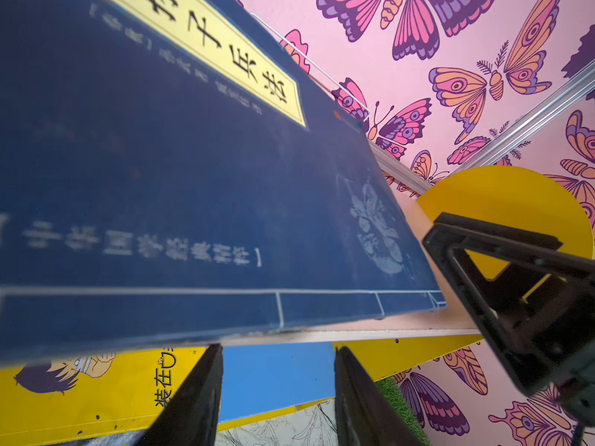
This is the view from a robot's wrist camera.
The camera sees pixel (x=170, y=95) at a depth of 8.1cm.
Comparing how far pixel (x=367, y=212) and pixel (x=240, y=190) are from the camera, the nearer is pixel (x=240, y=190).
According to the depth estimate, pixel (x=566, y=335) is 12.4cm from the camera.
